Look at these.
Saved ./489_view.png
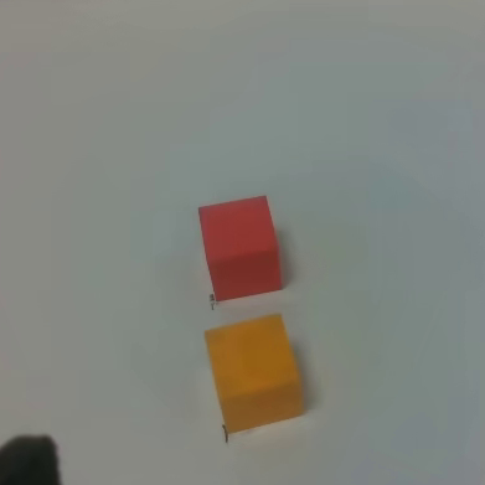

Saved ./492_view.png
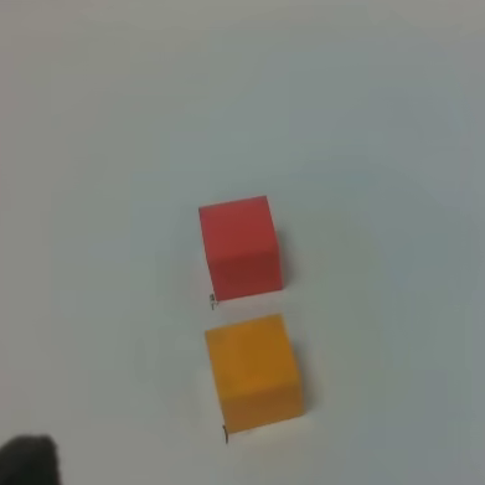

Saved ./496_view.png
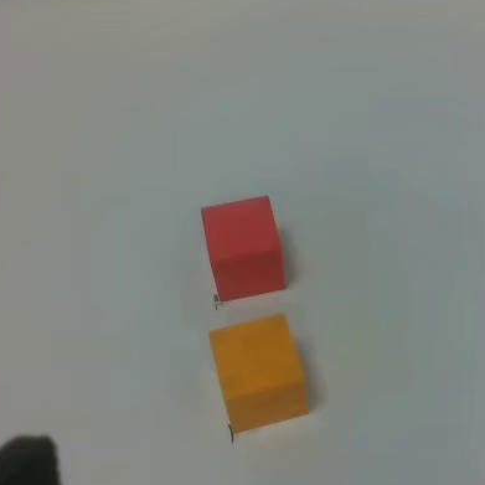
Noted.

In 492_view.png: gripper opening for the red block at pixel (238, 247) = 0.040 meters
